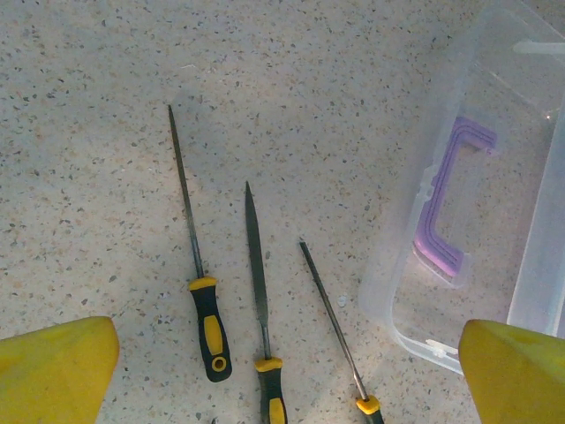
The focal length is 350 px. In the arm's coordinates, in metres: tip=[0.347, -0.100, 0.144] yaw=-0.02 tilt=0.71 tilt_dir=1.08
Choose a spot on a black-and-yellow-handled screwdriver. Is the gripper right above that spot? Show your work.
Black-and-yellow-handled screwdriver: pixel (214, 348)
Spot straight below the gripper: (215, 297)
Gap right in the picture ≈ 0.000 m
Gap up in the picture ≈ -0.029 m
Picture right, in the arm's axes = (cos(yaw), sin(yaw)) = (cos(-0.02), sin(-0.02)) = (1.000, -0.020)
Picture up, in the arm's axes = (-sin(yaw), cos(yaw)) = (0.020, 1.000)
Move = gap right · picture right + gap up · picture up = 0.000 · (1.000, -0.020) + (-0.029) · (0.020, 1.000) = (-0.001, -0.029) m
New position = tip + move = (0.347, -0.100) + (-0.001, -0.029) = (0.346, -0.129) m
Length of the move = √((-0.001)² + (-0.029)²) = 0.029 m
Lined up (within 0.02 m)? 0.029 ≥ 0.02, so no
